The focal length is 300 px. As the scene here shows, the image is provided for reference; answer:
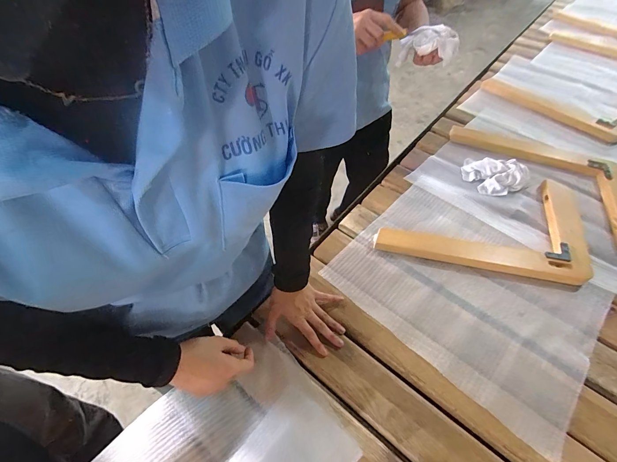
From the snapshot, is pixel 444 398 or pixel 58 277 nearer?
pixel 58 277

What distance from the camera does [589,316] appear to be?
609mm

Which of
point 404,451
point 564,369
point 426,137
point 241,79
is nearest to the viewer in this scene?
point 241,79

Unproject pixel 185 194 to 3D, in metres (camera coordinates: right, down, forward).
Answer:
(-0.086, -0.026, 0.210)

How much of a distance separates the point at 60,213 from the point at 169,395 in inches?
19.35

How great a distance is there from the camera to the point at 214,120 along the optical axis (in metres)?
0.20

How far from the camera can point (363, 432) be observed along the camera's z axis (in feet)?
1.63

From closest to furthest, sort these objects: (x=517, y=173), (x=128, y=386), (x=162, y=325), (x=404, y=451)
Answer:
1. (x=162, y=325)
2. (x=404, y=451)
3. (x=517, y=173)
4. (x=128, y=386)

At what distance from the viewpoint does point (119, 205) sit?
186 mm

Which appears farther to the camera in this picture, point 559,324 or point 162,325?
point 559,324

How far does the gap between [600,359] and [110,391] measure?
1512mm

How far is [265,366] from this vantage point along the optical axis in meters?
0.56

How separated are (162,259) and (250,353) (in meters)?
0.33

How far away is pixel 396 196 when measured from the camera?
844 mm

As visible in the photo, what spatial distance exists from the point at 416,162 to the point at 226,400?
80.4cm

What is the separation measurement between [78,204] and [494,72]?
1.61 m

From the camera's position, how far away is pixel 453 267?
2.216 feet

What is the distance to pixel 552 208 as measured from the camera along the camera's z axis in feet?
2.59

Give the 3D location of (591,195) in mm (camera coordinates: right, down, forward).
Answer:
(764, -95, 816)

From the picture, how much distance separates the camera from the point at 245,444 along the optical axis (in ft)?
1.50

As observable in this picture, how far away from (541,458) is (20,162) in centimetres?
71.7

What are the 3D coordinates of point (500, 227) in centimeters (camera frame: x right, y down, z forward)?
(47.7, -0.8, 75.2)

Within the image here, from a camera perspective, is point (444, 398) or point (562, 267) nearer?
point (444, 398)
